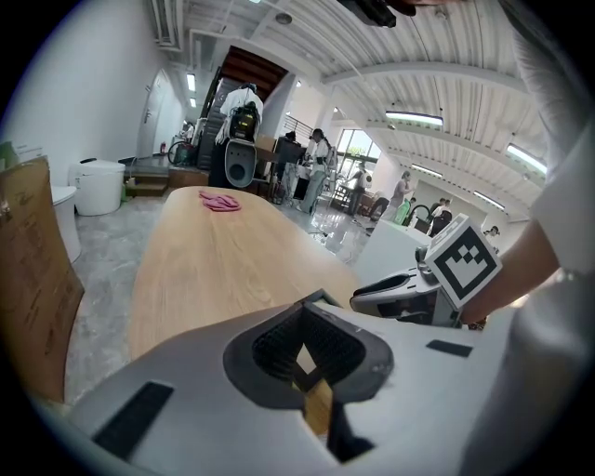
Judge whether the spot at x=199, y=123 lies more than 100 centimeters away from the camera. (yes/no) Yes
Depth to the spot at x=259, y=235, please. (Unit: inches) 16.3 inches
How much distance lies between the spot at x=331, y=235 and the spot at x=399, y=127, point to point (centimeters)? 337.5 centimeters
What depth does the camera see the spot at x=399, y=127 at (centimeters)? 250.0 centimeters
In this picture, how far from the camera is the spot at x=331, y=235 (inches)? 75.8 inches
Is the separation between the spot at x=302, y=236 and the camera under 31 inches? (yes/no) Yes
